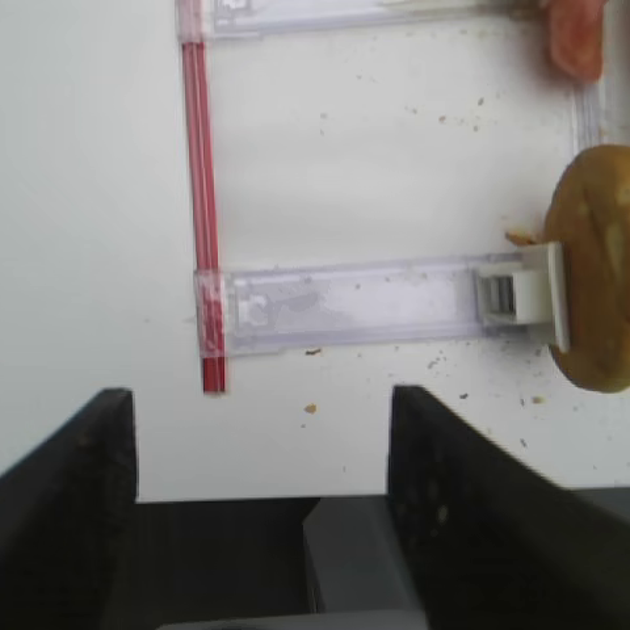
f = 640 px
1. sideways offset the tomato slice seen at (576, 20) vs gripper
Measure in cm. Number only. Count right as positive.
+11.7
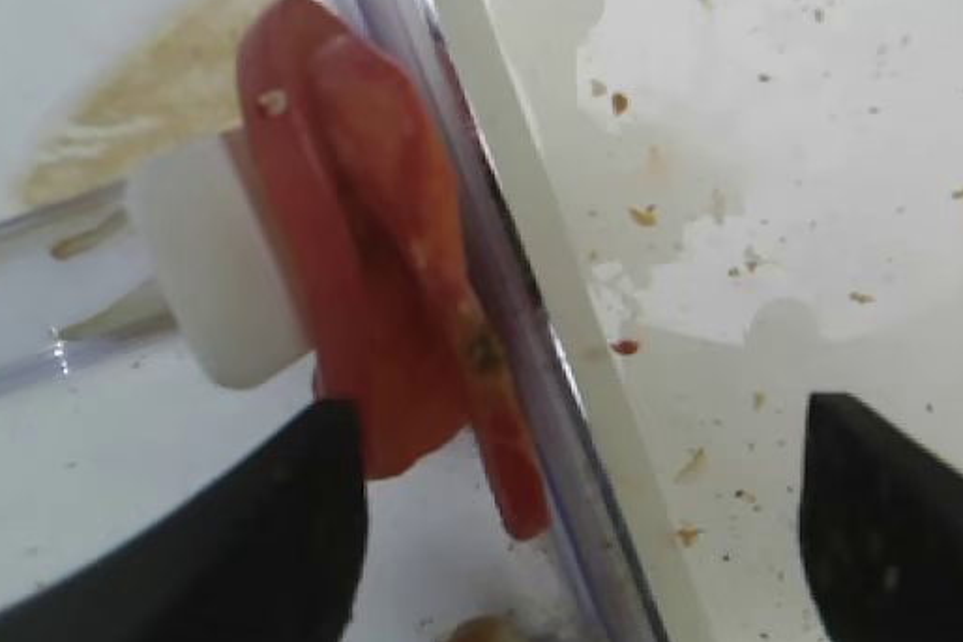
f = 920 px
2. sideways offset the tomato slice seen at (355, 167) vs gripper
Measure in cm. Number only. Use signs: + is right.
-3.5
